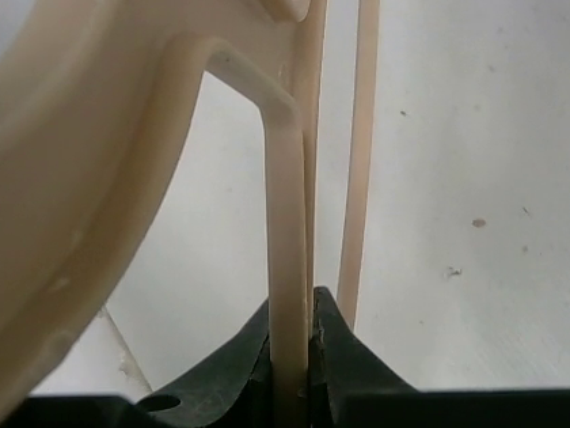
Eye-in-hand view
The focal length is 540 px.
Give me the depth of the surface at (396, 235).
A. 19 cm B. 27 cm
B
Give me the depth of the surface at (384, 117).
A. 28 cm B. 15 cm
A
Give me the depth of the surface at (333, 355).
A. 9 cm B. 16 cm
A
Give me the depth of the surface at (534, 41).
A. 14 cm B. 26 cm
B
